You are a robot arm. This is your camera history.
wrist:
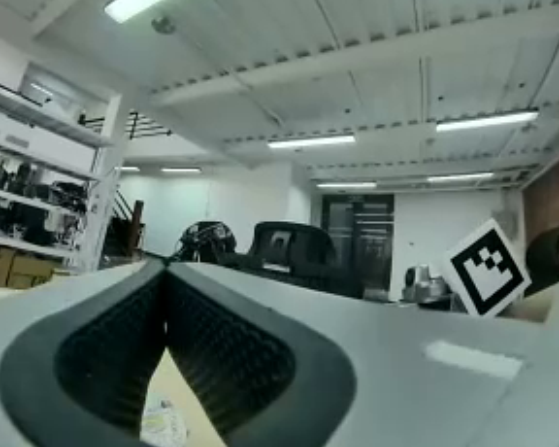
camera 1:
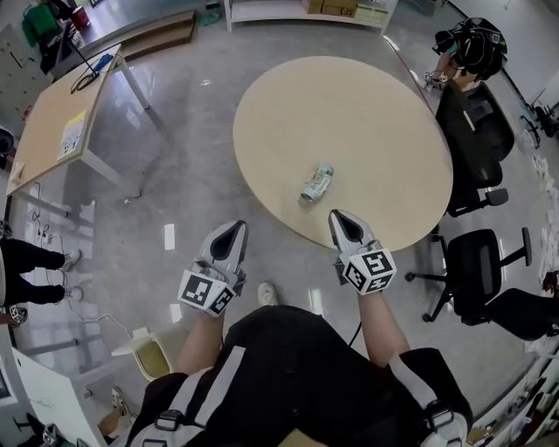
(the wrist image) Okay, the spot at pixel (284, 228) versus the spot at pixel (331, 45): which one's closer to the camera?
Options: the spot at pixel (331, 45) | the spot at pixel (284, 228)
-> the spot at pixel (284, 228)
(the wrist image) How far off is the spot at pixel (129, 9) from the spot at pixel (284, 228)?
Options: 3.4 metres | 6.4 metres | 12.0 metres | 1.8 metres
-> 1.8 metres
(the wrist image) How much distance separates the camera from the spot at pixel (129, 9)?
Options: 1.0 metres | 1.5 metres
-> 1.5 metres
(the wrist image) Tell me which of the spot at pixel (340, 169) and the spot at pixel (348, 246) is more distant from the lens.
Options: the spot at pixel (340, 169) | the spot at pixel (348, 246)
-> the spot at pixel (348, 246)
